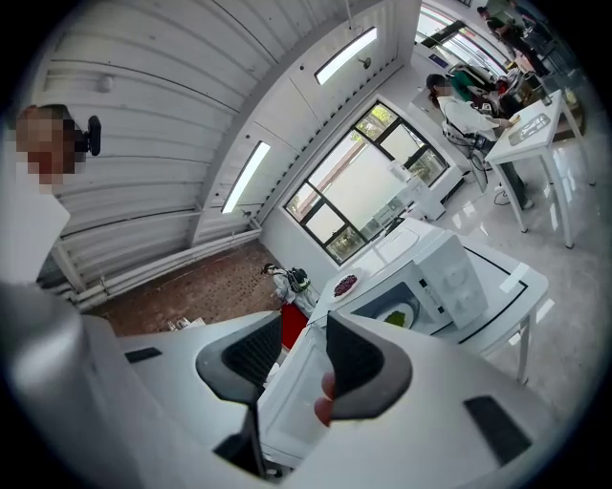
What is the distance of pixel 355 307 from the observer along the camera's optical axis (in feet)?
1.142

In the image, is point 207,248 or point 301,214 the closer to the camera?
point 207,248

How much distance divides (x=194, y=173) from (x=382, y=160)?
3488 mm

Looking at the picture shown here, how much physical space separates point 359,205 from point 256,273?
283.1 centimetres

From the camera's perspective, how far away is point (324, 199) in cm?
339.1

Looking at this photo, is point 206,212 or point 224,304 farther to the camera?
point 224,304

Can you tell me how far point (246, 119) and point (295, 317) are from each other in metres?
2.925

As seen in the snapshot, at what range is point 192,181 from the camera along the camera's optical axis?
1.546m

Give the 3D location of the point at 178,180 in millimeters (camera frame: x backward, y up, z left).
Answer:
(-1346, 781, 1559)

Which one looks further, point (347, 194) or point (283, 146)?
point (347, 194)

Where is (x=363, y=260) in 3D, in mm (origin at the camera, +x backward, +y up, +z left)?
(-499, -60, -209)

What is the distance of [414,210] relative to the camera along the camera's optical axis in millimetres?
2274

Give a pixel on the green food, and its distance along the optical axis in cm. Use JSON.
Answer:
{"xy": [396, 319], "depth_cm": 40.2}

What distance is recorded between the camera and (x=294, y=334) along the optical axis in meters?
2.119

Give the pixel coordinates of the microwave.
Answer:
(448, 278)

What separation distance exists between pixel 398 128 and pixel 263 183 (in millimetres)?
3278

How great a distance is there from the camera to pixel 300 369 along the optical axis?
0.301 meters

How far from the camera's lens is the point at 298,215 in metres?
3.761

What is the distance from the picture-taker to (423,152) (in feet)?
7.742
